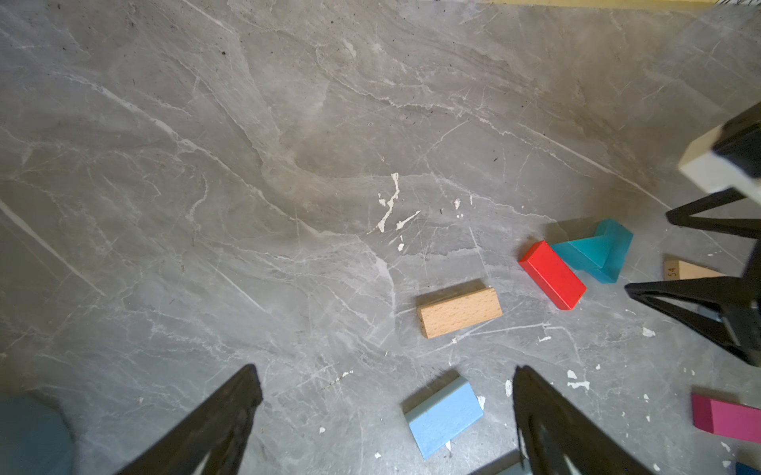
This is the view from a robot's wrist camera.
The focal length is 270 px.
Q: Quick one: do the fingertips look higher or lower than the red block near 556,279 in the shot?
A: The fingertips are lower in the shot.
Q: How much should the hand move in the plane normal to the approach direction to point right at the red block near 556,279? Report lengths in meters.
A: Shift 0.169m right and 0.066m down.
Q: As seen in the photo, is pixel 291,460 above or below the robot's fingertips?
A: Pixel 291,460 appears below the robot's fingertips in the photo.
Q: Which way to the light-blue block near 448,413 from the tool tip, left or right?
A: Right for the light-blue block near 448,413.
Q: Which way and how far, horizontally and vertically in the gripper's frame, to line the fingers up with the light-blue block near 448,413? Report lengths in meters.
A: Shift 0.054m right and 0.134m down.
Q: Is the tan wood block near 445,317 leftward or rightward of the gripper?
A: Right, judging by the image.
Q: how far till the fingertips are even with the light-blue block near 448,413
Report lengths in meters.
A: The light-blue block near 448,413 is 0.069m ahead.
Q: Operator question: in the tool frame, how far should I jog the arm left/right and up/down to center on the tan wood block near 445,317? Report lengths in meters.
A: Go 0.056m right and 0.081m down.
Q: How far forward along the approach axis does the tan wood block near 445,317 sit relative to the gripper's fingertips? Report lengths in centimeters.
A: 11.5cm forward.
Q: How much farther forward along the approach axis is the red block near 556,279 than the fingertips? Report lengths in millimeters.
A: Estimated 148mm.
